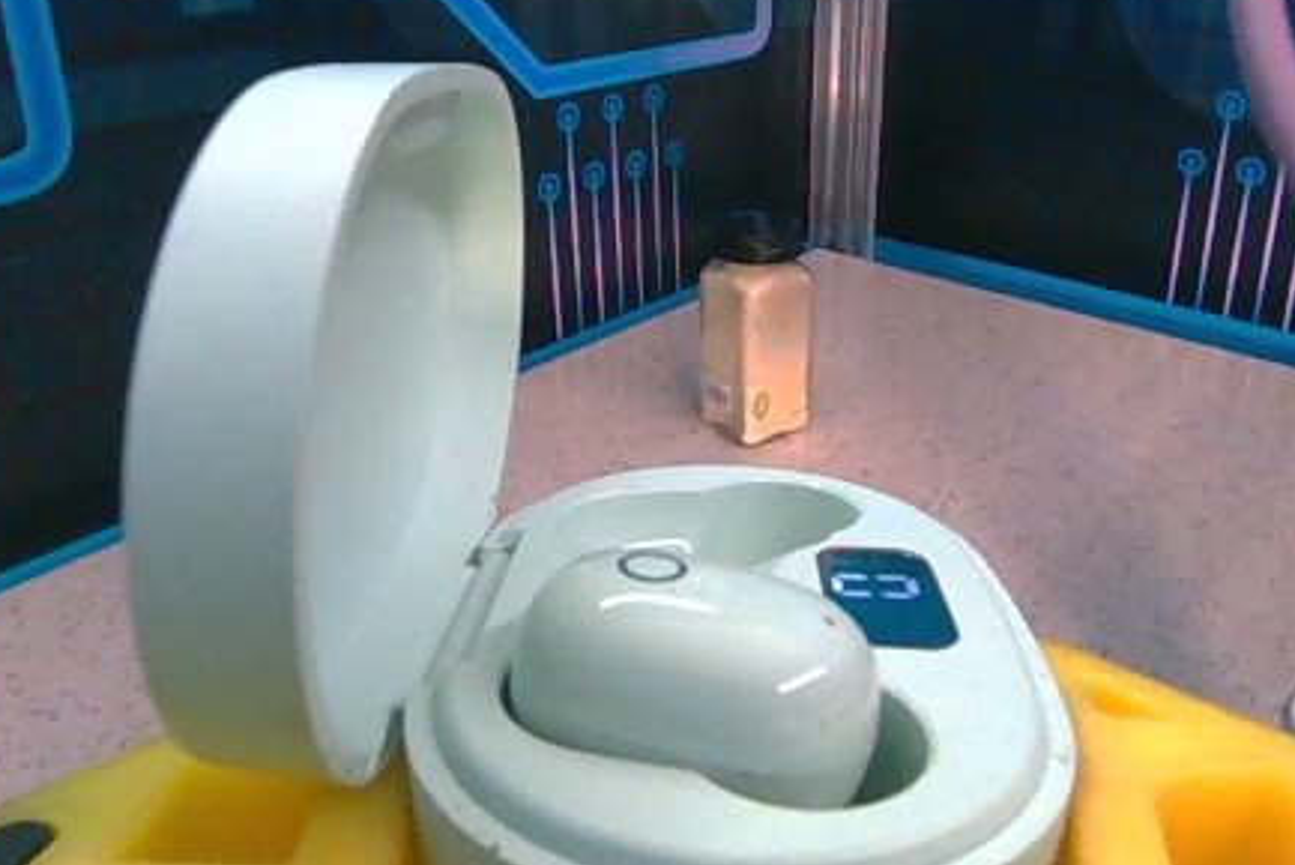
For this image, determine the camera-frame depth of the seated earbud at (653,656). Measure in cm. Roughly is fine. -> 6 cm
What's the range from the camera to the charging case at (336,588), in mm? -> 69 mm
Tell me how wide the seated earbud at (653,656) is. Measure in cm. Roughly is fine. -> 1 cm
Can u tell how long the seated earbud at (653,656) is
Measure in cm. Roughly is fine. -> 2 cm
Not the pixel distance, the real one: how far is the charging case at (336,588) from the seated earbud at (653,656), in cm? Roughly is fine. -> 2 cm
